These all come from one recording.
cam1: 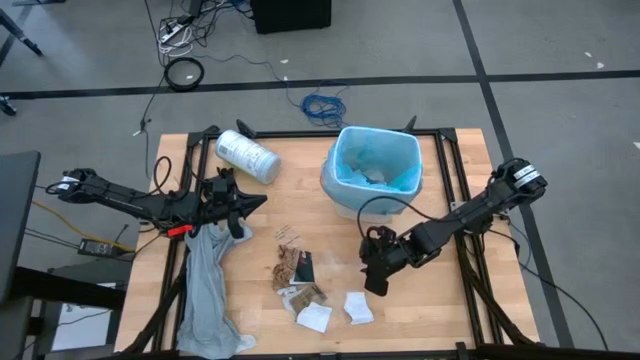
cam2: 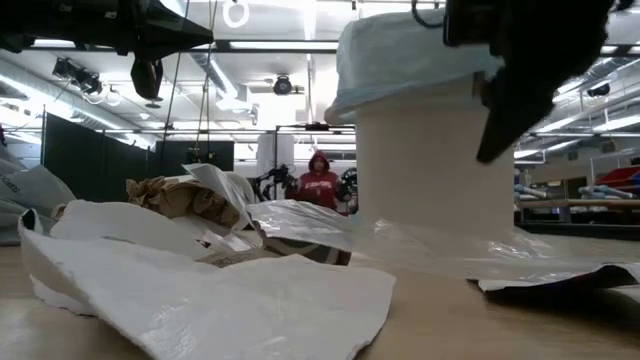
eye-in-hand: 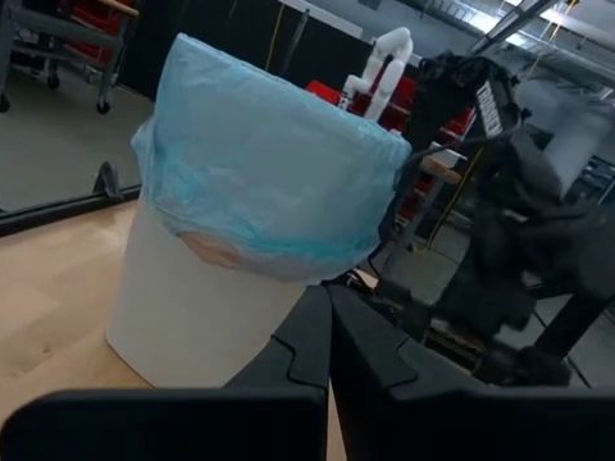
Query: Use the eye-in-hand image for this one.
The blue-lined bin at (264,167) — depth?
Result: The depth is 0.274 metres.
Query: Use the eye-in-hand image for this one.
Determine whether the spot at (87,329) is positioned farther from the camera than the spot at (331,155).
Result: yes
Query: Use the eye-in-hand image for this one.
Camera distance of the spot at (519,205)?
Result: 0.395 metres from the camera.
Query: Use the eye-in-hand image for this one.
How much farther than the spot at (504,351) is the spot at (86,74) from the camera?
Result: By about 4.042 metres.
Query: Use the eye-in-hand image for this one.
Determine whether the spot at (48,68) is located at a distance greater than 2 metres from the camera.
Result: yes
